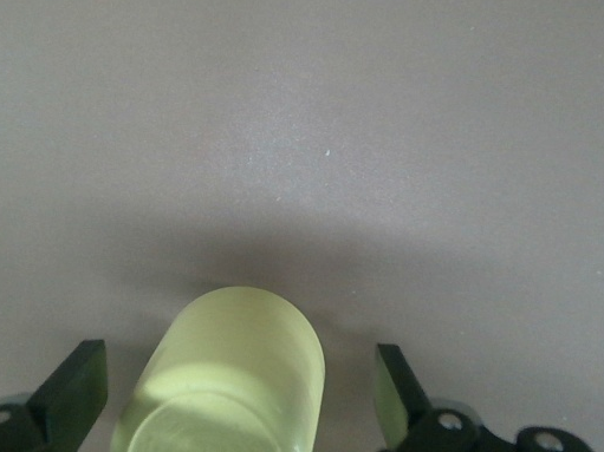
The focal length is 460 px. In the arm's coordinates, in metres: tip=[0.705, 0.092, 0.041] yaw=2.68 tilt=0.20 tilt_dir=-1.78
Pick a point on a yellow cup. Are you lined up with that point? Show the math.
Yellow cup: at (225, 394)
Where the gripper would land: (244, 355)
Offset right in the image ≈ 0.000 m
Offset up in the image ≈ 0.001 m
Image right, in the arm's axes = (cos(yaw), sin(yaw)) = (cos(2.68), sin(2.68)) = (-0.895, 0.445)
Image up, in the arm's axes = (-sin(yaw), cos(yaw)) = (-0.445, -0.895)
Move = offset right × image right + offset up × image up = 0.000 × (-0.895, 0.445) + 0.001 × (-0.445, -0.895) = (0.000, -0.001) m
Target = tip + move = (0.705, 0.092) + (0.000, -0.001) = (0.705, 0.091) m
Length of the move = √(0.000² + (-0.001)²) = 0.001 m
Lined up (within 0.02 m)? 0.001 < 0.02, so yes
